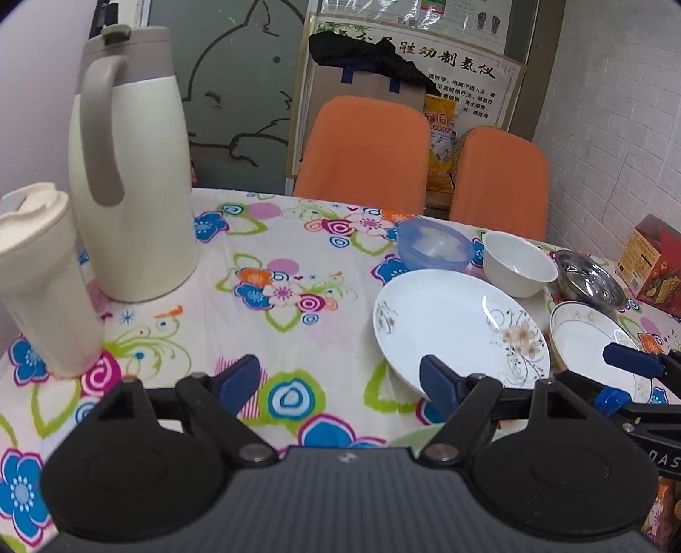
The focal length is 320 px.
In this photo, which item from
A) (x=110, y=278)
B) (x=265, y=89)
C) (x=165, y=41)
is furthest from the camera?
(x=265, y=89)

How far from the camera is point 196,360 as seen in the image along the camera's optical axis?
0.234 m

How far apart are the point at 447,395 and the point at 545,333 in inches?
11.57

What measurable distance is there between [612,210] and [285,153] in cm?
135.7

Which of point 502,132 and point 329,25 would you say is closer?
point 502,132

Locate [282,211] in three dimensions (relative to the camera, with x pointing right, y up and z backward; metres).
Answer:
(-0.104, 0.106, -0.458)

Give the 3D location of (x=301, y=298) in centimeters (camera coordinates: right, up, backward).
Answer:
(-5.0, -1.6, -31.6)

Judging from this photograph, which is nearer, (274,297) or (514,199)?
(274,297)

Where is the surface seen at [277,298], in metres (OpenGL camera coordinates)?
(-0.074, -0.016, -0.310)

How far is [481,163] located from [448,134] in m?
0.366

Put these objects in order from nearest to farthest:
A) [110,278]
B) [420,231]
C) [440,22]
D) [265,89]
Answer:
[110,278] < [420,231] < [440,22] < [265,89]

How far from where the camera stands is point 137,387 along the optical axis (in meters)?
0.080

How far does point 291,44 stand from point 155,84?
4.025 feet

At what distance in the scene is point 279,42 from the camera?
104.3 centimetres

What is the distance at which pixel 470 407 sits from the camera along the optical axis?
0.081m

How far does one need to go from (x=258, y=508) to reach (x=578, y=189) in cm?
128.1

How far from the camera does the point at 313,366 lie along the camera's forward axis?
0.253m

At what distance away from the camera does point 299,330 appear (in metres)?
0.283

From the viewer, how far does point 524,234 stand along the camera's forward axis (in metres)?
0.958

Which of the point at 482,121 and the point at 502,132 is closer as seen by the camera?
the point at 502,132

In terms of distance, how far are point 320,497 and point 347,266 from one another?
1.083 feet

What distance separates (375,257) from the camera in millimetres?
396

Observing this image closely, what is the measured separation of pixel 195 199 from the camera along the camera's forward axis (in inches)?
17.92
